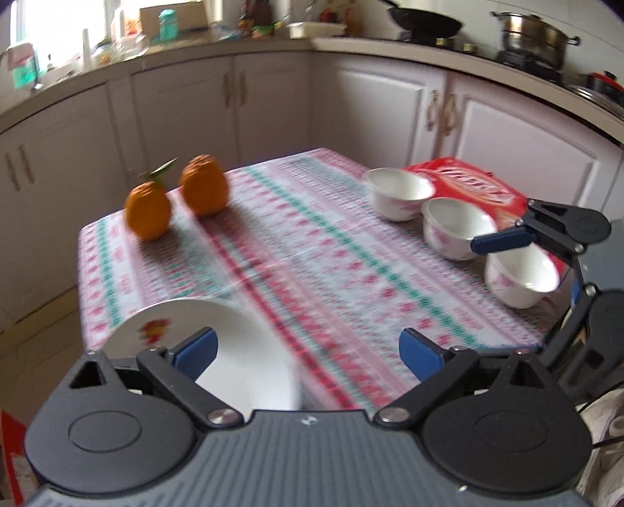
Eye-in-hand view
1. Could you work out the distance between the cluttered counter at pixel 273,47 and the top plate at pixel 234,351?
It comes to 111.6 centimetres.
2. Tell me the distance between the red box at pixel 476,187 and the patterned tablecloth at pixel 312,254.
It comes to 46.9 centimetres.
3. I'd like the distance from the camera to the cluttered counter at pixel 273,47.
It's 89.3 centimetres away.
4. What's the depth to the patterned tablecloth at pixel 312,254?
37.7 centimetres from the camera.
5. The top plate at pixel 234,351 is how far from the camera?
I'd estimate 24.9 centimetres.
6. Is the spot at pixel 542,161 located more distant from the camera compared to the spot at pixel 435,282? True or false?
true
7. camera distance: the red box at pixel 476,187 less than the spot at pixel 376,159? True or false?
true
8. Where along the depth axis is the spot at pixel 415,321, counting from the camera?
The camera is 29.8 centimetres from the spot at pixel 415,321.
